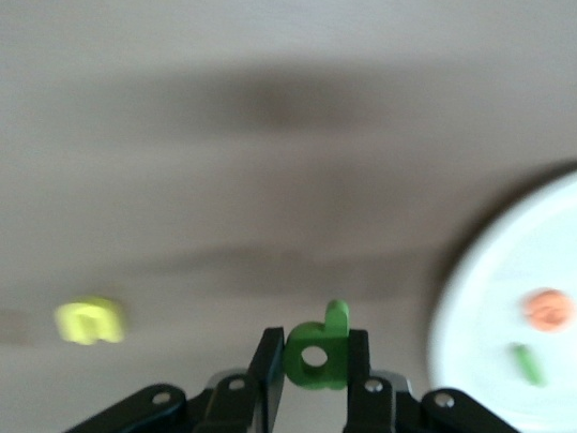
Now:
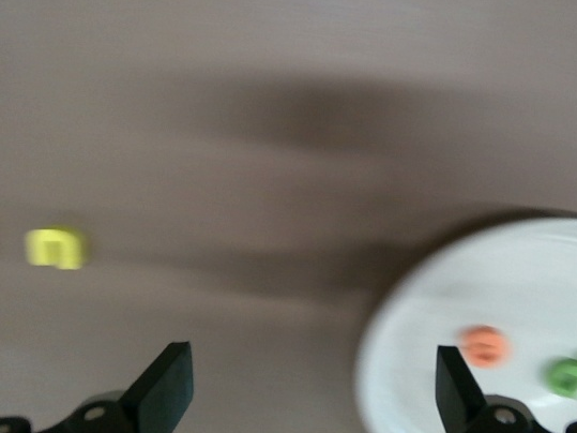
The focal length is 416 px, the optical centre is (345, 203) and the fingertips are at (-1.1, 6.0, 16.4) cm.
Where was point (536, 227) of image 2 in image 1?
out of view
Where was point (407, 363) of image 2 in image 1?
[476, 345]
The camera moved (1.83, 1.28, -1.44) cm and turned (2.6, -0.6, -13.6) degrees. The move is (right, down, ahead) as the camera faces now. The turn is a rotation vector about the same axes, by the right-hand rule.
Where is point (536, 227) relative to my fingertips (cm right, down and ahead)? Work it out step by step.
In image 1: out of view, so can't triangulate
Depth by eye ≈ 20.8 cm
Right of the camera = (x - centre x) × depth / focal length = (536 - 345) × 20.8 / 416 = 9.6 cm
Down from the camera = (y - centre y) × depth / focal length = (227 - 203) × 20.8 / 416 = 1.2 cm
Offset = (right, down, depth) - fingertips = (9.6, 1.2, 20.8) - (-1.1, 6.0, 16.4) = (10.7, -4.8, 4.4) cm
Between the fingers? no
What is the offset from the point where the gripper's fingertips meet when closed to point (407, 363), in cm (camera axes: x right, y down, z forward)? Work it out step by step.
In image 1: (476, 345)
Lens distortion: small
Without the rotation = (476, 345) rotated by (-2.6, 0.6, 13.6) degrees = (443, 395)
Disparity in x = 443 - 407 = 36 px
Pixels from centre = 443 - 345 = 98 px
Depth = (focal length × move right - pixels from centre × move ahead) / disparity = (416 × 1.83 - 98 × (-1.44)) / 36 = (761.28 - (-141.12)) / 36 = 902.4 / 36 = 25.1 cm
Right of the camera ≈ 3.8 cm
Down from the camera ≈ 9.8 cm
Offset = (right, down, depth) - fingertips = (3.8, 9.8, 25.1) - (-1.1, 6.0, 16.4) = (4.9, 3.8, 8.7) cm
Between the fingers? no
